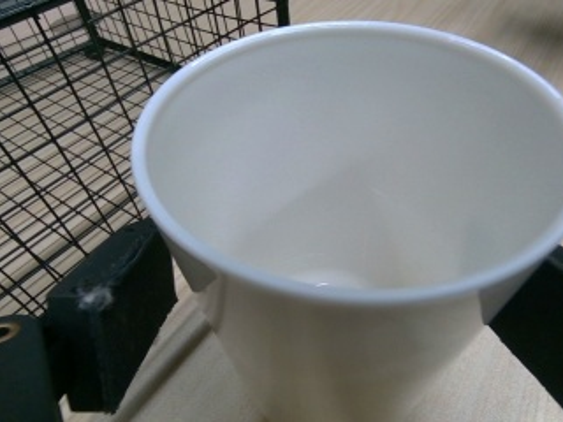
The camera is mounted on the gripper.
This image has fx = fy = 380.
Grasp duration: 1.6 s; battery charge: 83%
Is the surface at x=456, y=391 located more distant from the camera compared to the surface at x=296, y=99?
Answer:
Yep.
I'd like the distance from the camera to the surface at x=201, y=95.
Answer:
It's roughly 77 mm from the lens.
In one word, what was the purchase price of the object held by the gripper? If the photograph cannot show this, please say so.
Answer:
Unknown
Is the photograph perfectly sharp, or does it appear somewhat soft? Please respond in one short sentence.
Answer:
The photograph appears somewhat soft.
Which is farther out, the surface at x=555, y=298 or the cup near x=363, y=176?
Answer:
The cup near x=363, y=176 lies farther out.
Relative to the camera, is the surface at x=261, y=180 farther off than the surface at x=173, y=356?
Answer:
Nope.
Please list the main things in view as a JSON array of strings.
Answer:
["white cup", "black wire basket", "black gripper fingers", "light wood-like surface"]
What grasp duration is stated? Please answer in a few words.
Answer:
1.6 seconds
